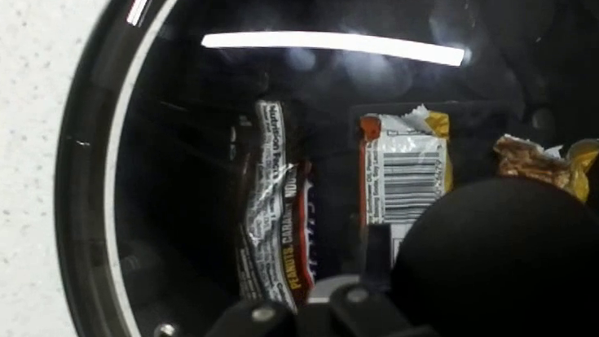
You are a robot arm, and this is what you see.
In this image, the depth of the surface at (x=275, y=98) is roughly 0.269 meters.
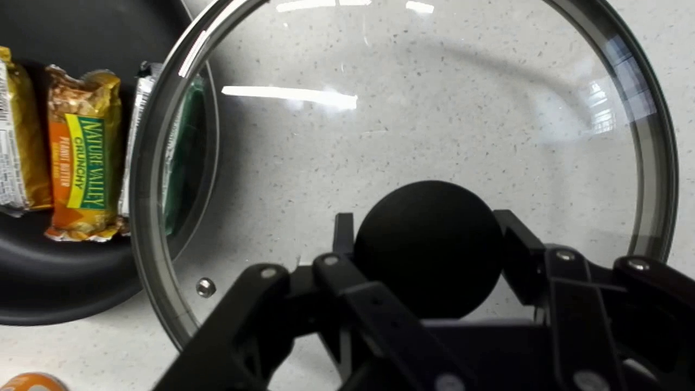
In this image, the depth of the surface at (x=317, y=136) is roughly 0.300 meters.
